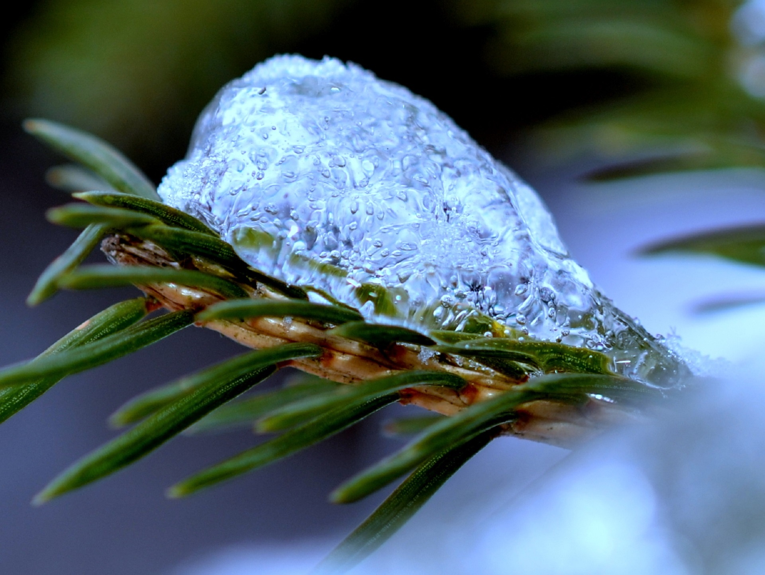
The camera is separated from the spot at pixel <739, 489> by 0.041 metres.
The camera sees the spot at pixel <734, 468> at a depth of 0.041 metres.
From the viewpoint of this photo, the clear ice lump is 0.060 metres away.
